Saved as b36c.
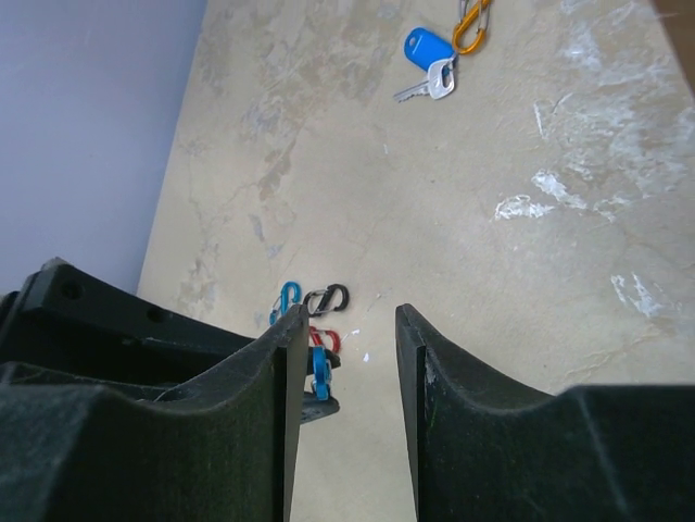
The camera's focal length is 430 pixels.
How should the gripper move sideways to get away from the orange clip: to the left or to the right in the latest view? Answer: left
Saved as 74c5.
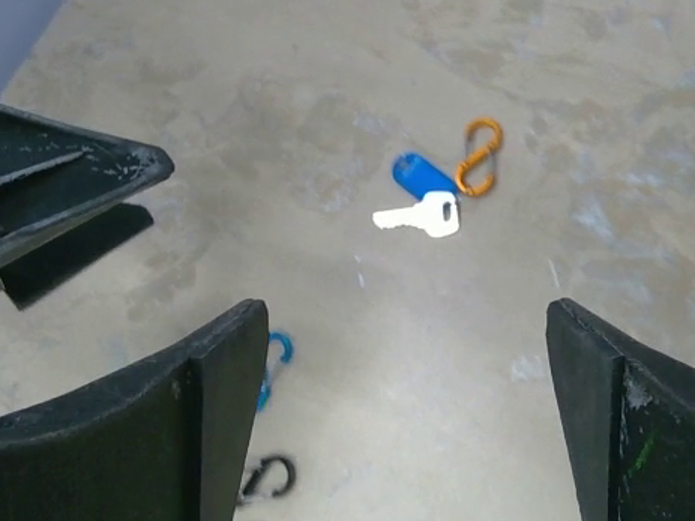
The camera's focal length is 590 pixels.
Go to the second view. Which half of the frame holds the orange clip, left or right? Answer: right
